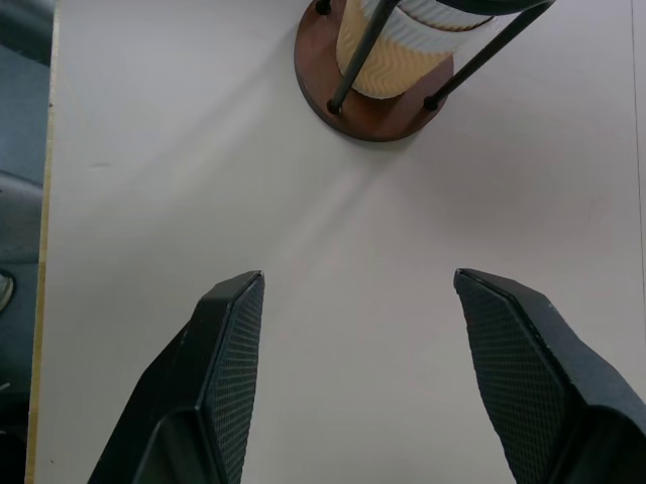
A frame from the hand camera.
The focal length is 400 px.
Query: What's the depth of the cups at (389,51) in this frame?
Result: approx. 18.5 centimetres
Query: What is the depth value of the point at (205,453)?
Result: approx. 6.2 centimetres
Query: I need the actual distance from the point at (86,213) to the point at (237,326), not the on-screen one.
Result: approx. 18.4 centimetres
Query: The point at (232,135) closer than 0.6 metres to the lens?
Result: yes
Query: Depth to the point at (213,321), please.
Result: approx. 7.3 centimetres
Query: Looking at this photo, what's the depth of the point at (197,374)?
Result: approx. 6.3 centimetres
